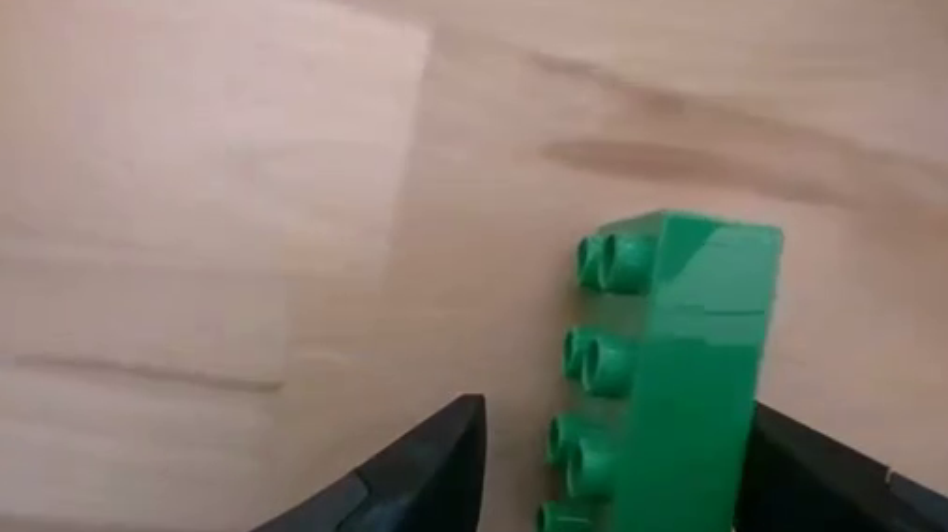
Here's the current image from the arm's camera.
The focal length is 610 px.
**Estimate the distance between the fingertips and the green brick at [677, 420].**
0.023 meters

